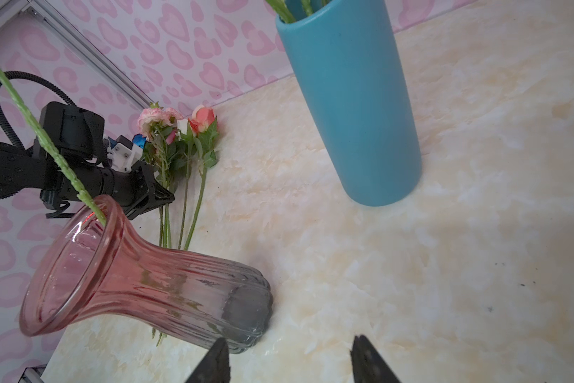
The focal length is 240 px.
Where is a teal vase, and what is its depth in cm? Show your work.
Position in the image: (348, 110)
Edges: (309, 109), (403, 74)
Apparent size = √((403 - 309)² + (109 - 74)²) = 100 px
Real size ≈ 8.1 cm
Distance from the camera = focal length · real size / apparent size = 240 · 8.1 / 100 = 19.4 cm
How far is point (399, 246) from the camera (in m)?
0.272
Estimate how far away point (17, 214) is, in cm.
56.0
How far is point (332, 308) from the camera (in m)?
0.279
